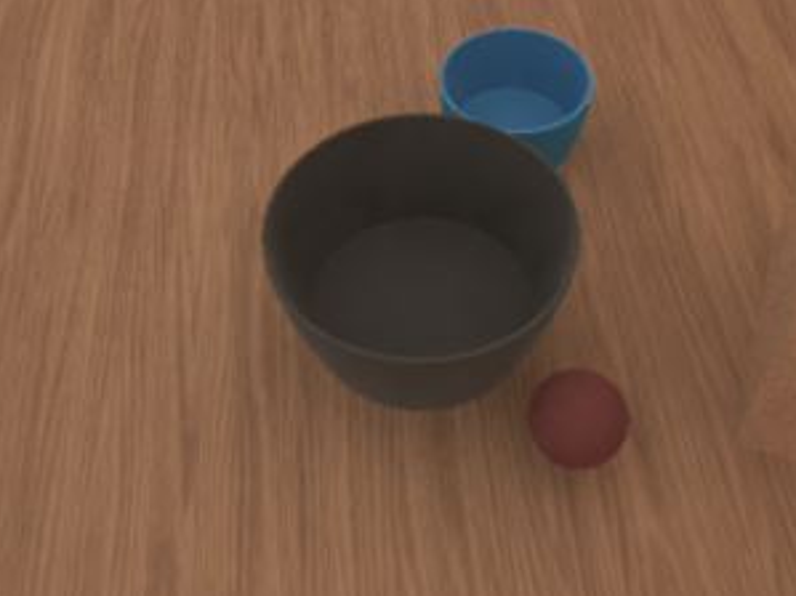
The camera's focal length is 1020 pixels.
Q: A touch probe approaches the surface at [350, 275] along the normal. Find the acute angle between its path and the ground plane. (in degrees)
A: 90°
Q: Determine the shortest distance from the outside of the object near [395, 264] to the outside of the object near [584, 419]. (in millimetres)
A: 18 mm
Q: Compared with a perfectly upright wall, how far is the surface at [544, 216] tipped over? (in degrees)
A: 11°
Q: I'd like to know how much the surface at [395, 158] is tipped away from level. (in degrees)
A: 79°
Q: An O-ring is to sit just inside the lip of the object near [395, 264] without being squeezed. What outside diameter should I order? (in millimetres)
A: 177 mm
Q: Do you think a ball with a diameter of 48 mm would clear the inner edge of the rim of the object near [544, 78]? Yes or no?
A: yes
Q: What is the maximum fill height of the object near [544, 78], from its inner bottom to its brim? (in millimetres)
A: 51 mm
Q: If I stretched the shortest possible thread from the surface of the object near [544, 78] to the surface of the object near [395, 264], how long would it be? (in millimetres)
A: 28 mm
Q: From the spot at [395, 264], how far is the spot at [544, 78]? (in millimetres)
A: 196 mm
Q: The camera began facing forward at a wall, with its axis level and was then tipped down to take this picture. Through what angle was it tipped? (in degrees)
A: 55°
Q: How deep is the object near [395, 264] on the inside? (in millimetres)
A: 80 mm
